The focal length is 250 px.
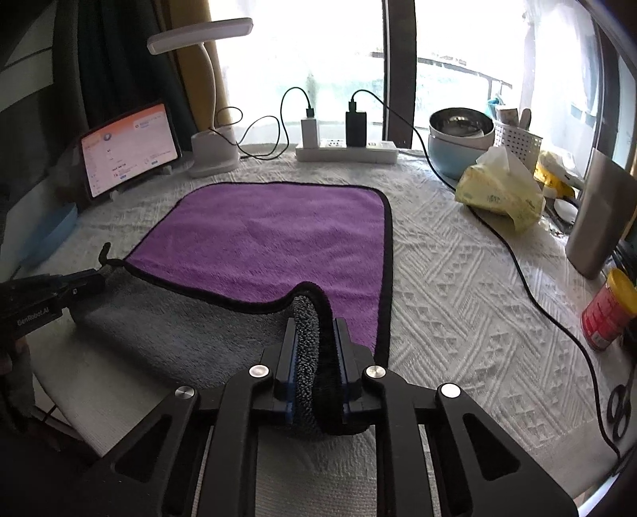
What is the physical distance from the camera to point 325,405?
9.5 cm

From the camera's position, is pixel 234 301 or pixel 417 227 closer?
pixel 234 301

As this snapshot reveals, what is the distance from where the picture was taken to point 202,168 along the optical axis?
0.41 metres

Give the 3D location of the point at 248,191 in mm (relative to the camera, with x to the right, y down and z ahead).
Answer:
(-96, -99, 329)

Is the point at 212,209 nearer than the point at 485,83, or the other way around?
the point at 212,209

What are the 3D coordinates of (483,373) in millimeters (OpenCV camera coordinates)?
(113, 76, 124)

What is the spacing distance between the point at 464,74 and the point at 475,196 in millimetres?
1810

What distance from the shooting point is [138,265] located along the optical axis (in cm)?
22.0

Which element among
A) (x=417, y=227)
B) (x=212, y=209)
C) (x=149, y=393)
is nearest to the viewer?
(x=149, y=393)

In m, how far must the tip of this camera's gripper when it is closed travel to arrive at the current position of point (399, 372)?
0.06

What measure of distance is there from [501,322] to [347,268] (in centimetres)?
14.1

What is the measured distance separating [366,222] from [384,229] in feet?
0.07

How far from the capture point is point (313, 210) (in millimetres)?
277

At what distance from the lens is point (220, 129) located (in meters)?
0.42

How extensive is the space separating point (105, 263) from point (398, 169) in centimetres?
45.1

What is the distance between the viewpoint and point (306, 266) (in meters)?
0.21

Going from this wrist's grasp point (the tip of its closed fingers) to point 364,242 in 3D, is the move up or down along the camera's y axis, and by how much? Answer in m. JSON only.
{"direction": "up", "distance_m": 0.053}

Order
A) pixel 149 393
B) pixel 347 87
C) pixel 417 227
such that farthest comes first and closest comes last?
pixel 347 87 > pixel 417 227 > pixel 149 393

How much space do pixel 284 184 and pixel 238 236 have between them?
0.13 meters

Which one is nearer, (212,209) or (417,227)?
(417,227)

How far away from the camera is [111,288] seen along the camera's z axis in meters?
0.19

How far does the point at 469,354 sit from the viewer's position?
137 millimetres

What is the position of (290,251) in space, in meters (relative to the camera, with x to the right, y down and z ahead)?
(-0.023, -0.008, 0.224)

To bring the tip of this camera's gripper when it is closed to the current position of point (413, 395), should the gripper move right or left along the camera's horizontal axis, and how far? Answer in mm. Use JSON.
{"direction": "right", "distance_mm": 32}

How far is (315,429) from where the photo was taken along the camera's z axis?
0.10 metres

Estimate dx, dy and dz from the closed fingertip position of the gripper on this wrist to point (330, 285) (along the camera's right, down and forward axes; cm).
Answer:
(1.0, -1.7, 6.1)

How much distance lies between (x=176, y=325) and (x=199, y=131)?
0.52 m
